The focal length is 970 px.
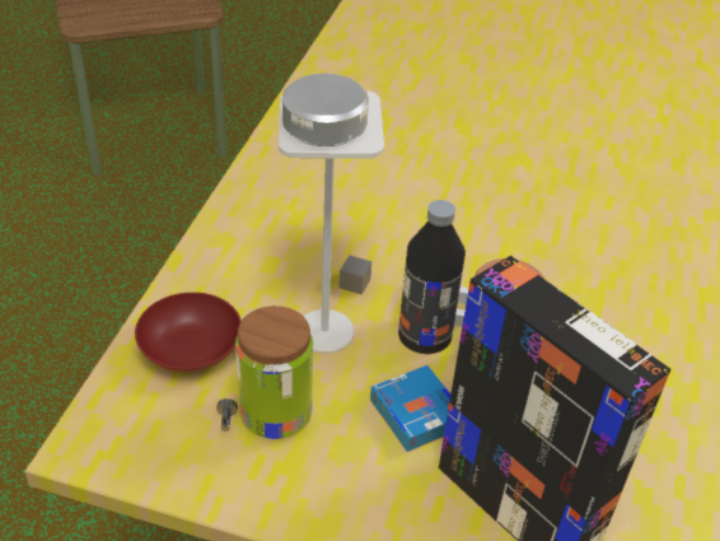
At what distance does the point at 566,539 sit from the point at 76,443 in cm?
52.7

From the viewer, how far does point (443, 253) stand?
1074 millimetres

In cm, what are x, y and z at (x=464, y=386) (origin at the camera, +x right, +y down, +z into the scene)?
(10.1, 11.2, 93.7)

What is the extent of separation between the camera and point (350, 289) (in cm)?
124.5

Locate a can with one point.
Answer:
(325, 110)

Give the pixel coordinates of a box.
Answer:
(545, 414)

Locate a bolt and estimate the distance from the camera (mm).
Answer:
[227, 411], 1069 mm

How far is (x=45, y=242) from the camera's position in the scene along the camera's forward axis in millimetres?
2626

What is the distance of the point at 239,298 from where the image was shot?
4.029 feet

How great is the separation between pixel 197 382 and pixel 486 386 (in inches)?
14.74

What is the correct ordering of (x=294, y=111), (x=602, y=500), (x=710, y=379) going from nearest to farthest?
1. (x=602, y=500)
2. (x=294, y=111)
3. (x=710, y=379)

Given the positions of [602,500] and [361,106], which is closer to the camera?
[602,500]

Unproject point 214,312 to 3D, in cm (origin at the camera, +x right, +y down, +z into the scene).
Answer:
(-17.9, 5.2, 118.2)

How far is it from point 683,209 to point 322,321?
0.578m

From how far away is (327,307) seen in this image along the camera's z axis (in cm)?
115.3

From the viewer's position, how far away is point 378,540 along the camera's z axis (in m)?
0.975

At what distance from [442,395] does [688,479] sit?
27.9cm

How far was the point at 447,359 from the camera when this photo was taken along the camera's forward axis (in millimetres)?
1166

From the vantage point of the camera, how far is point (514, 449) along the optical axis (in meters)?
0.917

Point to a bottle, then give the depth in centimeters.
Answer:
(431, 281), 109.1 centimeters

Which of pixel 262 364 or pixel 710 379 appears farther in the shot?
pixel 710 379
